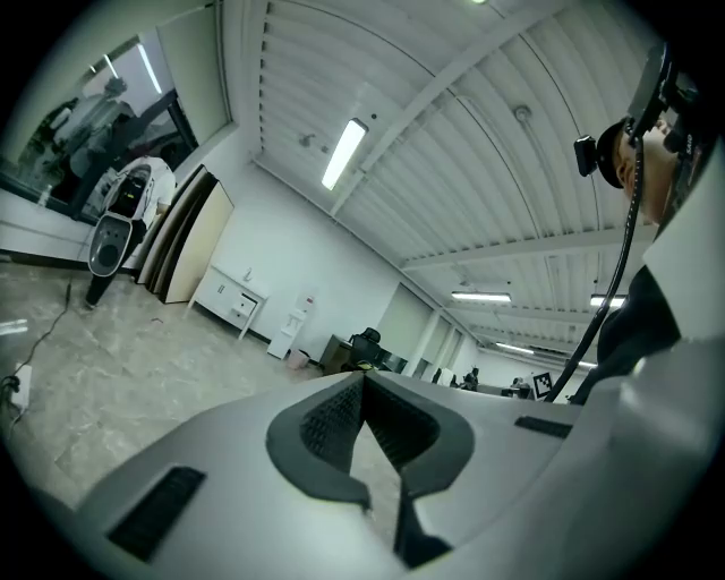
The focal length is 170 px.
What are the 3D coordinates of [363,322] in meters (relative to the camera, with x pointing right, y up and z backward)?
(0.023, -0.713, -3.695)

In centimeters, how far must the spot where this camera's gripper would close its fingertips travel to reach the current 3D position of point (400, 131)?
190.0

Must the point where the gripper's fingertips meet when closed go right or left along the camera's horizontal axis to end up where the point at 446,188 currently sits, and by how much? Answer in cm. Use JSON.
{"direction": "right", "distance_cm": 97.8}

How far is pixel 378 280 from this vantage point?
3.845 meters

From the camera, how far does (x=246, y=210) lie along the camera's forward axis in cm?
266.0

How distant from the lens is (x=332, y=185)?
82.54 inches

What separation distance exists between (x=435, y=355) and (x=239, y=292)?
5238 mm

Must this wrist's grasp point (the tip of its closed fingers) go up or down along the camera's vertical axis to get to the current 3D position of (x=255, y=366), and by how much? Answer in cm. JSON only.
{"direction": "down", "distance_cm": 93.0}

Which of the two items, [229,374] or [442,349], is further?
[442,349]

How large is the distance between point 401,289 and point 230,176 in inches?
172.29

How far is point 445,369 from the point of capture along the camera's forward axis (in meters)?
3.050

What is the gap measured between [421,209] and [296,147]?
2165mm

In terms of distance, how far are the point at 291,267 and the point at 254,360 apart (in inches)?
68.62

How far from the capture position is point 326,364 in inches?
112.76

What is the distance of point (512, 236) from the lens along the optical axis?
168.0 cm

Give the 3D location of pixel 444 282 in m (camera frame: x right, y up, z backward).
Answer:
(1.923, 0.168, -3.754)

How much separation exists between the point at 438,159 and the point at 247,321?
3.291m

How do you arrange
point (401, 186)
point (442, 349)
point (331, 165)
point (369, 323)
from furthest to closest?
1. point (442, 349)
2. point (369, 323)
3. point (401, 186)
4. point (331, 165)

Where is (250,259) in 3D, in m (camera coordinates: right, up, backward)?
(-1.998, 0.538, -2.743)

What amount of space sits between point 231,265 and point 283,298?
112.5 centimetres

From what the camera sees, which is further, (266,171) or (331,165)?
(266,171)

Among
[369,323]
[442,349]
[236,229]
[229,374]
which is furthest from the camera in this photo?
[442,349]

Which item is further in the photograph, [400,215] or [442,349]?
[442,349]

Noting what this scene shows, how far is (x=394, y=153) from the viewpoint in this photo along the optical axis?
1.617 meters

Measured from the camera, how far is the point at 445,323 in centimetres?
499.5

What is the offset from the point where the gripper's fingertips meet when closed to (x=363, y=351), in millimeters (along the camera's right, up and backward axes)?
(8, -911, -2456)

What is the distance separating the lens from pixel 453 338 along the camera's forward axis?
494.0 cm
